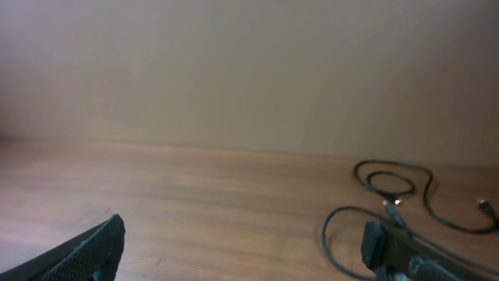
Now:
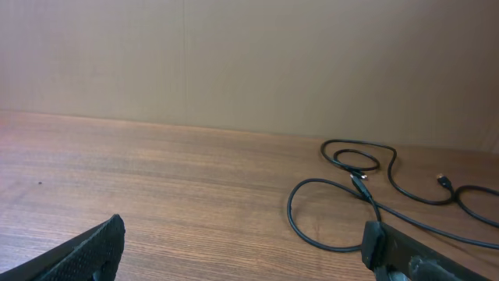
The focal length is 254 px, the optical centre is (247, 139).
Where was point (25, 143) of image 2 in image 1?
[90, 171]
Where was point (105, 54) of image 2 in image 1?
[151, 88]
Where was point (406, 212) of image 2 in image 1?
[442, 242]
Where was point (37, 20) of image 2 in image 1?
[96, 64]
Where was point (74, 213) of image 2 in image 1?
[135, 238]
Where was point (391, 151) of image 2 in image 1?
[427, 173]
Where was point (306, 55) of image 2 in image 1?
[335, 82]
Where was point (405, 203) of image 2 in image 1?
[441, 231]
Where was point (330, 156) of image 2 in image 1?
[364, 179]
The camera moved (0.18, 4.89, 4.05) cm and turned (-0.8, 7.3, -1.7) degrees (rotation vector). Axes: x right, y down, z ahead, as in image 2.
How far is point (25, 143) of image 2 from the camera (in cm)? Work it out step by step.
In image 1: (90, 171)
Lens distortion: small
With the camera's turn undone = (90, 171) rotated by (0.8, -7.3, 1.7) degrees = (41, 165)
Disparity in y = 165 − 143 = 22 px
Pixels from centre = 165 − 139 = 26 px
Depth = (focal length × move down − pixels from centre × move ahead) / disparity = (254 × 4.89 − 26 × 4.05) / 22 = (1242.06 − 105.3) / 22 = 1136.76 / 22 = 51.7 cm
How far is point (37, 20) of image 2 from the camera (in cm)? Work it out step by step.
In image 1: (96, 64)
Lens distortion: small
With the camera's turn undone = (96, 64) rotated by (0.8, -7.3, 1.7) degrees = (50, 48)
Disparity in y = 48 − 20 = 28 px
Pixels from centre = 48 − 139 = -91 px
Depth = (focal length × move down − pixels from centre × move ahead) / disparity = (254 × 4.89 − (-91) × 4.05) / 28 = (1242.06 − (-368.55)) / 28 = 1610.61 / 28 = 57.5 cm
